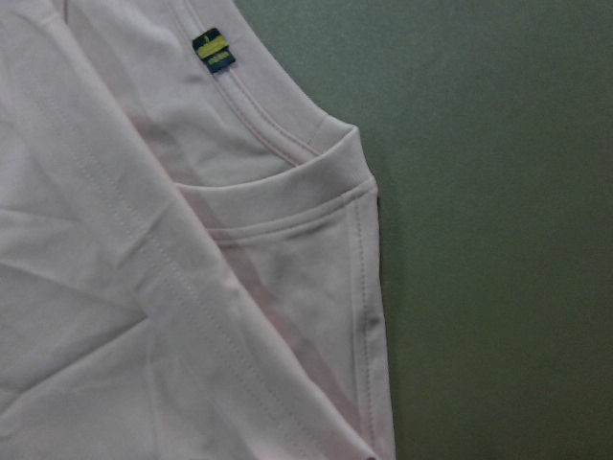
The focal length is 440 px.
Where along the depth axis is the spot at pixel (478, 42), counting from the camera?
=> 16.3 centimeters
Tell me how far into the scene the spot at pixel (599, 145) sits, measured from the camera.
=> 15.5 centimeters
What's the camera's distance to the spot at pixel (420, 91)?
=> 16.5 centimeters
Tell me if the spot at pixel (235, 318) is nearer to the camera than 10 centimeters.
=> nope
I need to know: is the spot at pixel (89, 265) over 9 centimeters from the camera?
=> yep
